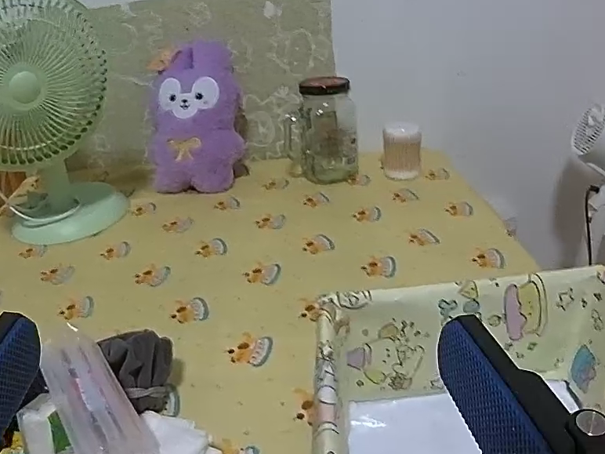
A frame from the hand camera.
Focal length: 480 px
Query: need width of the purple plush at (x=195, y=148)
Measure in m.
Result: 0.118 meters or so.
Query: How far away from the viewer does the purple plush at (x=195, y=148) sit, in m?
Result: It's 0.671 meters away.
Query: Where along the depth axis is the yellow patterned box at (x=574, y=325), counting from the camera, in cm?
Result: Roughly 25.3 centimeters.
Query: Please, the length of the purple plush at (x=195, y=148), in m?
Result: close to 0.226 meters
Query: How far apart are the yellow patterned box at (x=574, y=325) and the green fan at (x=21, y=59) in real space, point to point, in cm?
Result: About 56.0 centimeters.
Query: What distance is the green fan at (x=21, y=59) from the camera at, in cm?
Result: Close to 47.8 centimeters.
